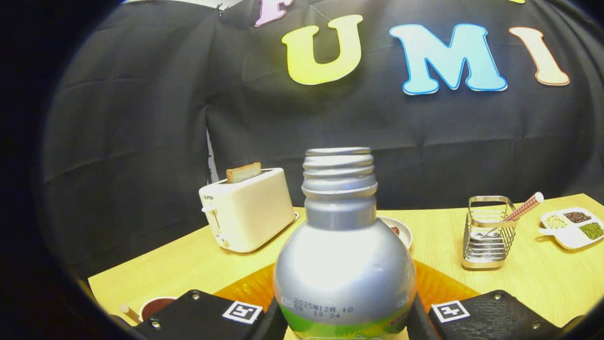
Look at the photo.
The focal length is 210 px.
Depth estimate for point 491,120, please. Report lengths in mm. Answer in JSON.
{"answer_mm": 383}
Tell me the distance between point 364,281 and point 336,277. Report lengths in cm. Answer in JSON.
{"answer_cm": 1.0}
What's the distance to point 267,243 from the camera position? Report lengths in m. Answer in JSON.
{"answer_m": 0.435}
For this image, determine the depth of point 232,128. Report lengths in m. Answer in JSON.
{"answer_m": 0.919}
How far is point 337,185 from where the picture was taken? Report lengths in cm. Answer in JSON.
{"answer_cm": 7.7}
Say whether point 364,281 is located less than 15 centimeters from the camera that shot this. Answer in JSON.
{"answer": true}
